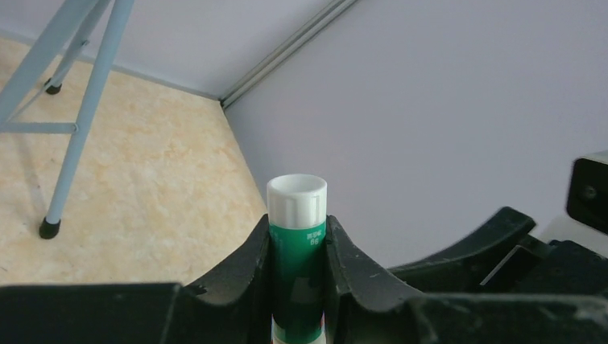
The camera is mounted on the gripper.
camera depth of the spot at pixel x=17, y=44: 511 millimetres
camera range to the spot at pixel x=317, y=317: 122 millimetres
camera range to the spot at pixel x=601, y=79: 597 millimetres
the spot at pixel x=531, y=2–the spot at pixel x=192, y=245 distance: 754 millimetres
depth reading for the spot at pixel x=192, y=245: 581 millimetres
